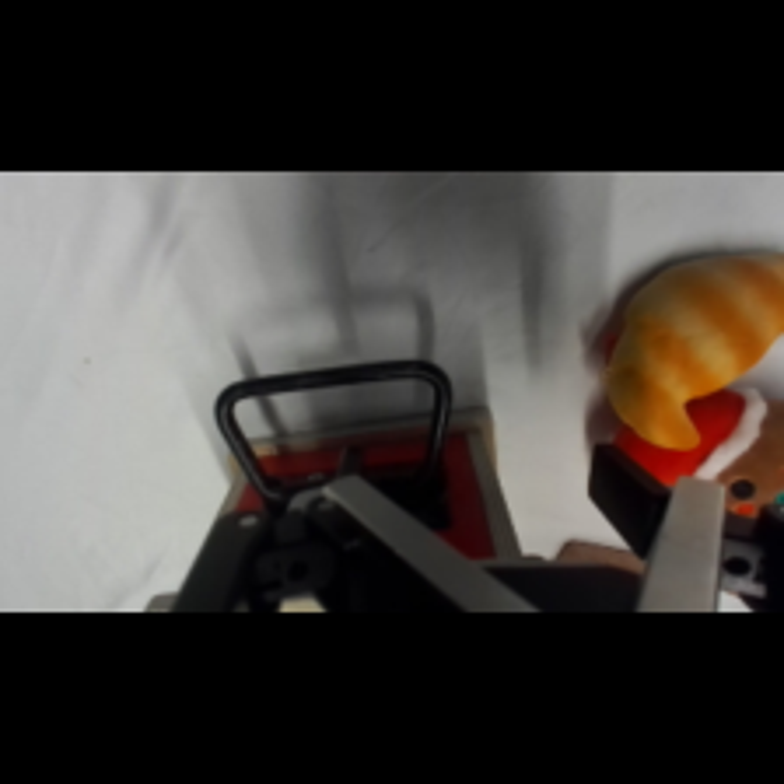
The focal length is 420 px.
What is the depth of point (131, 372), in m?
0.227
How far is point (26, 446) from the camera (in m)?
0.248
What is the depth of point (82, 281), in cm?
20.4
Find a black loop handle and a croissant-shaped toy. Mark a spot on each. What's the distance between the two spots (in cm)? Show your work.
Black loop handle: pixel (439, 383), depth ≈ 17.6 cm
Croissant-shaped toy: pixel (698, 327), depth ≈ 18.1 cm
Offset across the image ≈ 11.4 cm
Depth offset = 18.1 − 17.6 = 0.5 cm
Distance = √(offset across the image² + depth offset²) = √(11.4² + 0.5²) = 11.4 cm
